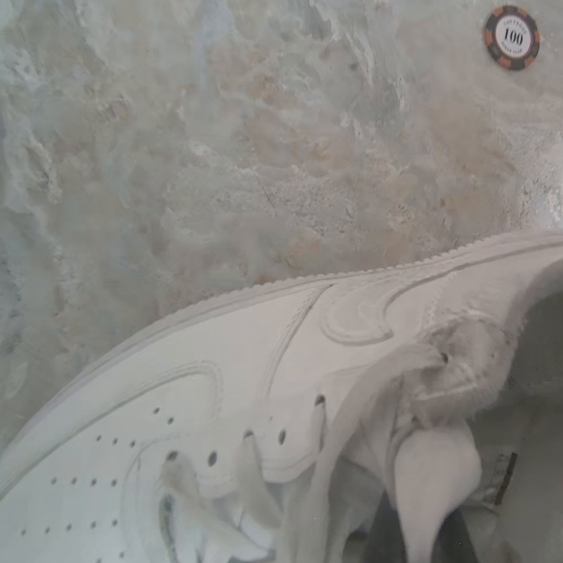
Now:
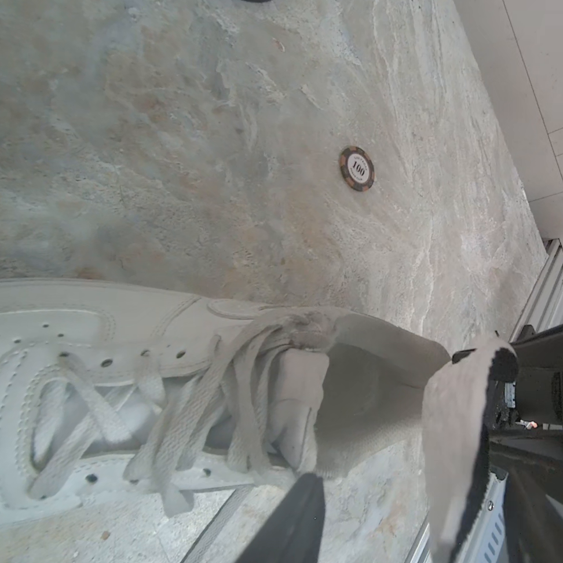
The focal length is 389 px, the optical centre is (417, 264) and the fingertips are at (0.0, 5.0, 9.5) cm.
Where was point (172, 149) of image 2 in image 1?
[294, 124]
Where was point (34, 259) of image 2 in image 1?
[222, 282]
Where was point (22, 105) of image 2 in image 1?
[167, 146]
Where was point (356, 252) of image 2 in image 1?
[534, 155]
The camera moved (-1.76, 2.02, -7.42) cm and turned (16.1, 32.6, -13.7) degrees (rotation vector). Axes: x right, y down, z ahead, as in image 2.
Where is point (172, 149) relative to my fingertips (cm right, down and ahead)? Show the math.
Match in image 1: (294, 124)
Lens distortion: small
With the camera's turn undone = (294, 124) rotated by (-16.1, -32.6, 13.7) degrees = (29, 144)
Parallax in x = 29 − 172 = -143 px
Pixels from centre = 29 − 417 = -388 px
Depth = (focal length × move right − pixels from centre × move ahead) ÷ parallax = (389 × (-1.76) − (-388) × (-7.42)) ÷ (-143) = (-684.64 − 2878.96) ÷ (-143) = -3563.6 ÷ (-143) = 24.9 cm
Right of the camera ≈ -15.7 cm
Down from the camera ≈ -6.9 cm
From the fingertips = (right, down, depth) − fingertips = (-15.7, -6.9, 24.9) − (0.0, 5.0, 9.5) = (-15.7, -11.9, 15.4) cm
Between the fingers? no
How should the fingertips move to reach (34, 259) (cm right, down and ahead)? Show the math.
Match in image 1: (222, 282)
Lens distortion: small
With the camera's turn undone = (222, 282) rotated by (-16.1, -32.6, 13.7) degrees = (-281, 327)
Parallax in x = -281 − 34 = -315 px
Pixels from centre = -281 − 417 = -698 px
Depth = (focal length × move right − pixels from centre × move ahead) ÷ parallax = (389 × (-1.76) − (-698) × (-7.42)) ÷ (-315) = (-684.64 − 5179.16) ÷ (-315) = -5863.8 ÷ (-315) = 18.6 cm
Right of the camera = (x − centre x) × depth ÷ focal length = (34 − 417) × 18.6 ÷ 389 = -18.3 cm
Down from the camera = (y − centre y) × depth ÷ focal length = (259 − 264) × 18.6 ÷ 389 = -0.2 cm
From the fingertips = (right, down, depth) − fingertips = (-18.3, -0.2, 18.6) − (0.0, 5.0, 9.5) = (-18.3, -5.2, 9.1) cm
Between the fingers? no
